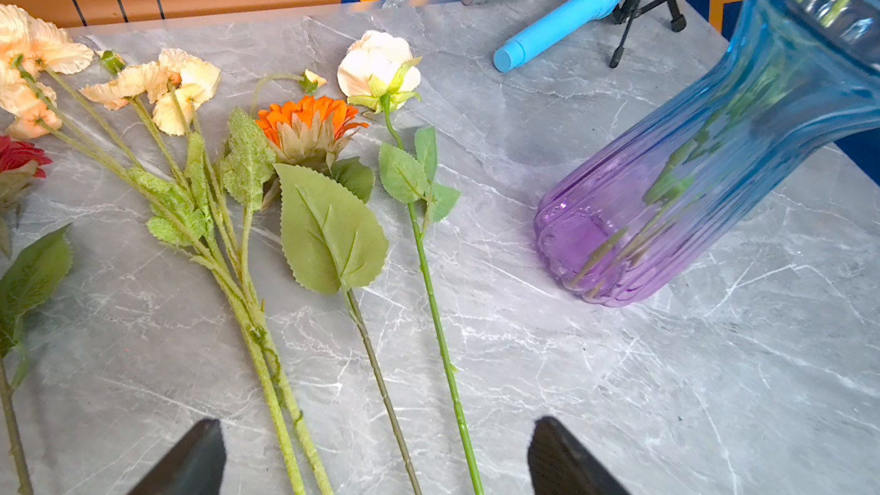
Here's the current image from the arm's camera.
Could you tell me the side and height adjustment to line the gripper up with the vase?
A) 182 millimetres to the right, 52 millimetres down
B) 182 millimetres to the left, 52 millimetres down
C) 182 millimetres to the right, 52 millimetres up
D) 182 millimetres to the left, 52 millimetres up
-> C
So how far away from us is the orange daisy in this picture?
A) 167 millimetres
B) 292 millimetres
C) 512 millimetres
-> B
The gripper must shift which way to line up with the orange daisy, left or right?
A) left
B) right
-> A
